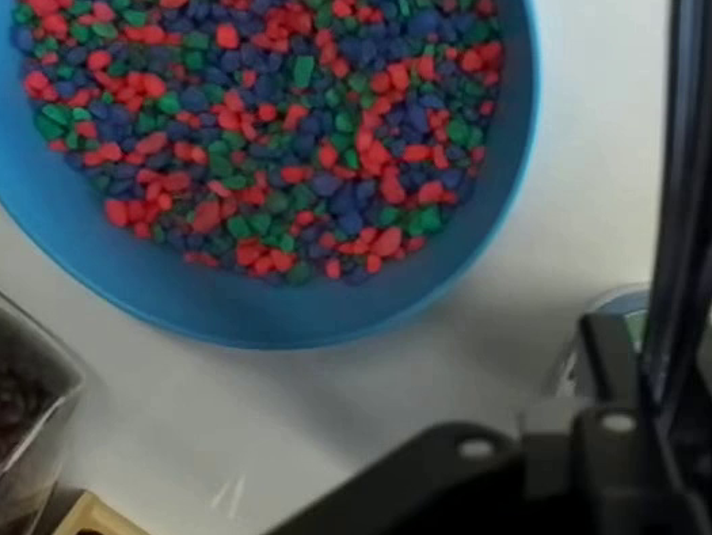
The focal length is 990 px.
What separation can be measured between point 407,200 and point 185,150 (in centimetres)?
7.5

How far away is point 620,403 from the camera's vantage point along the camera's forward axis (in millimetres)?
130

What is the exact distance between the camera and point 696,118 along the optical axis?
118mm

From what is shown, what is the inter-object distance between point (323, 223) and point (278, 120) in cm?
3.8

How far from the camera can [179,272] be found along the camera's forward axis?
0.34 m

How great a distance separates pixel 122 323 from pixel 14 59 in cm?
12.7

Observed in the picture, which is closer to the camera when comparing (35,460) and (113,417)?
(35,460)

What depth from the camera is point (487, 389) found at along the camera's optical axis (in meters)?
0.39

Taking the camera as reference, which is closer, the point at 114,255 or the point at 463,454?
the point at 463,454

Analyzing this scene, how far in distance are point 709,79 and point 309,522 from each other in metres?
0.07

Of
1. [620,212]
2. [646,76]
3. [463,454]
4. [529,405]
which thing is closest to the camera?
[463,454]

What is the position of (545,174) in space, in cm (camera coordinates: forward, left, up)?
(34.7, -6.7, 3.3)

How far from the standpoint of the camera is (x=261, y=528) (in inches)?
17.55

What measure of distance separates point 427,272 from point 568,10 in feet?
0.32

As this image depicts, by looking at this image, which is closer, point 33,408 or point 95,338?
point 33,408

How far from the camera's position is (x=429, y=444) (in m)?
0.12

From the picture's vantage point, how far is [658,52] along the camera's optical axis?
0.32 metres

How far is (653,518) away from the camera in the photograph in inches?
3.83

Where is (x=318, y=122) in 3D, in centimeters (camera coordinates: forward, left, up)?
(32.6, 1.2, 4.7)

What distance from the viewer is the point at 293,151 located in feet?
1.08

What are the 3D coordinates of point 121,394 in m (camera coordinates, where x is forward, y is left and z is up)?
(0.429, 0.097, -0.053)

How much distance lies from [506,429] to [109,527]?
184 millimetres

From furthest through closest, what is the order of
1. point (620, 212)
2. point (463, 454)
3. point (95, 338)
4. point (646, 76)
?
point (95, 338)
point (620, 212)
point (646, 76)
point (463, 454)
